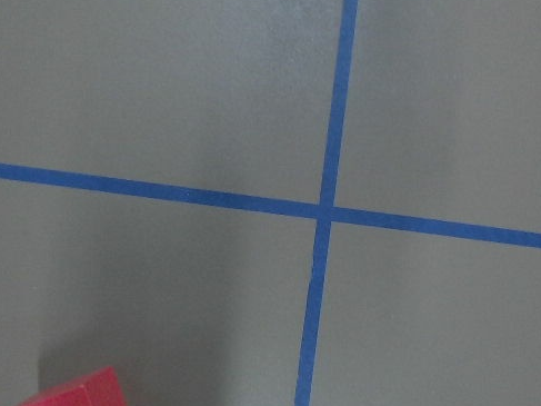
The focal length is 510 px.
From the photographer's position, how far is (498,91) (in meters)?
0.354

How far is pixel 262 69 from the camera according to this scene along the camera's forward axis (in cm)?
35.7

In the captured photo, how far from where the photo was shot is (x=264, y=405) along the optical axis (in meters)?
0.336

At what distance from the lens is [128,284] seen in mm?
345

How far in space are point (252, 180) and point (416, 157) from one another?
113 millimetres

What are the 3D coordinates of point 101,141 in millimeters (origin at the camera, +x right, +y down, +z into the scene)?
(-114, -41, 353)

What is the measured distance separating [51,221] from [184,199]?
0.294ft

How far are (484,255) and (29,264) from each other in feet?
1.006

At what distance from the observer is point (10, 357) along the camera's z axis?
34.2 centimetres

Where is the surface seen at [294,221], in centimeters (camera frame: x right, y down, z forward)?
(1.7, 1.3, 34.7)

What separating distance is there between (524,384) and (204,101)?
0.952ft

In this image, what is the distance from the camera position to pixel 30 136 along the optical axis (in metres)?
0.354

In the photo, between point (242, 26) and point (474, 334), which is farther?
point (242, 26)

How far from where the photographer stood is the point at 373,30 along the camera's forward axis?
1.178ft

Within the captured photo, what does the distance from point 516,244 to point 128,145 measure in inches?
10.75

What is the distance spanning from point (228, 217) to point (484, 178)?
7.03 inches

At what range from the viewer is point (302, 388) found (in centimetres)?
33.7

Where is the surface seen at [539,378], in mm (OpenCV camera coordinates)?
(182, 119, 335)

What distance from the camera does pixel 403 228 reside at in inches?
13.61
